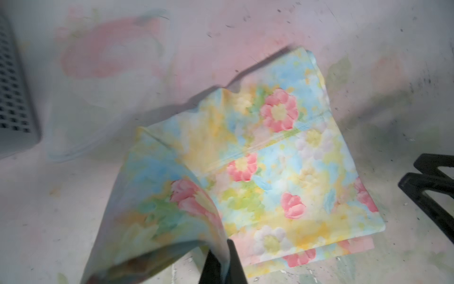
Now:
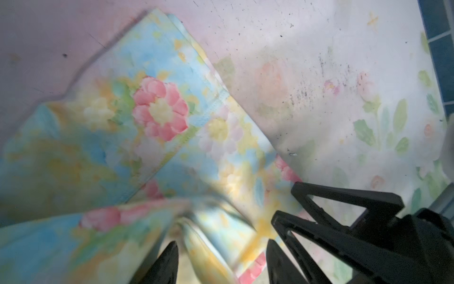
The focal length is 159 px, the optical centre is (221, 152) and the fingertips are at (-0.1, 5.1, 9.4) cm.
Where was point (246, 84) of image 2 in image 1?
[361, 77]
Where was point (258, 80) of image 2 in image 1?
[374, 73]
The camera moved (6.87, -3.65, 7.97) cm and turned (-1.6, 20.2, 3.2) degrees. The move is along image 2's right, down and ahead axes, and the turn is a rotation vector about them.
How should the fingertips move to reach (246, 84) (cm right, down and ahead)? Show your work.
In image 1: (361, 77)
Lens distortion: small
With the camera's turn undone = (361, 77) rotated by (1.6, -20.2, -3.2) degrees = (280, 82)
Shift in x = 280 - 246 = 34 px
Pixels from centre = 280 - 221 = 59 px
Depth = (focal length × move right - pixels from centre × move ahead) / shift = (159 × 6.87 - 59 × 7.97) / 34 = (1092.33 - 470.23) / 34 = 622.1 / 34 = 18.3 cm
Right of the camera ≈ 2.8 cm
Down from the camera ≈ -7.3 cm
Offset = (right, down, depth) - fingertips = (2.8, -7.3, 18.3) - (-0.1, 5.1, 9.4) = (2.9, -12.4, 8.9) cm
Would the fingertips close on that exact spot? no
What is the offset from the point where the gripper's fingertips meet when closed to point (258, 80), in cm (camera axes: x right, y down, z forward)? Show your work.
In image 1: (374, 73)
Lens distortion: small
With the camera's turn undone = (374, 73) rotated by (1.6, -20.2, -3.2) degrees = (288, 79)
Shift in x = 288 - 258 = 30 px
Pixels from centre = 288 - 221 = 67 px
Depth = (focal length × move right - pixels from centre × move ahead) / shift = (159 × 6.87 - 67 × 7.97) / 30 = (1092.33 - 533.99) / 30 = 558.34 / 30 = 18.6 cm
Right of the camera ≈ 4.3 cm
Down from the camera ≈ -7.9 cm
Offset = (right, down, depth) - fingertips = (4.3, -7.9, 18.6) - (-0.1, 5.1, 9.4) = (4.4, -13.0, 9.2) cm
Would the fingertips close on that exact spot? no
